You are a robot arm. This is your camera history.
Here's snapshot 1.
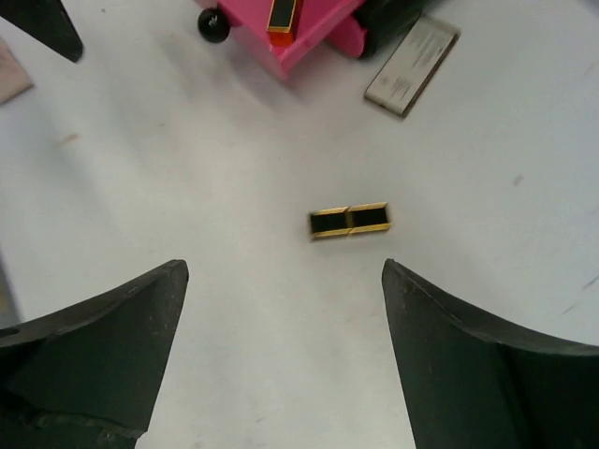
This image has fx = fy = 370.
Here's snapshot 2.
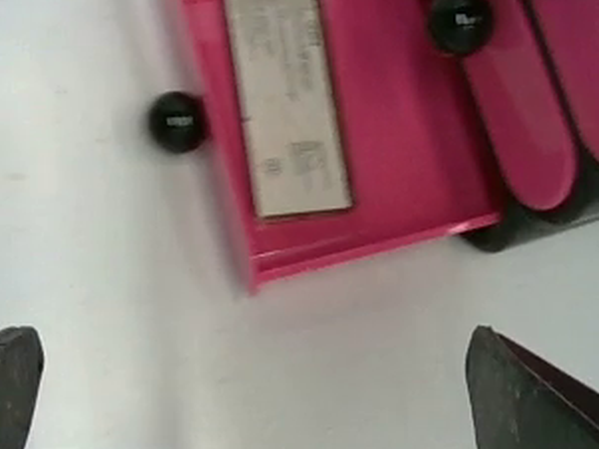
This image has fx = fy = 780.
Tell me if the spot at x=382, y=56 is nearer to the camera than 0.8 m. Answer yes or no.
yes
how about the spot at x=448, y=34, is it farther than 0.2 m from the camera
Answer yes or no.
yes
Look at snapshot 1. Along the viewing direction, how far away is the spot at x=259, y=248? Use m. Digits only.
0.350
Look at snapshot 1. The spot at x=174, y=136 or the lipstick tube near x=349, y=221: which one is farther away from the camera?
spot at x=174, y=136
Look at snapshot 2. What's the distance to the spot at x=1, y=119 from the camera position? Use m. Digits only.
0.376
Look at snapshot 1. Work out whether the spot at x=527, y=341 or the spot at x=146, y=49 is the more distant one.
spot at x=146, y=49
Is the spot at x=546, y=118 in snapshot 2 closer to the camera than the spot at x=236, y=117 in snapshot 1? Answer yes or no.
yes
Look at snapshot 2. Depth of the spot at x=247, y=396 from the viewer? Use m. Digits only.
0.375
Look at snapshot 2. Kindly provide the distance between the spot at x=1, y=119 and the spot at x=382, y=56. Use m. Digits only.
0.200
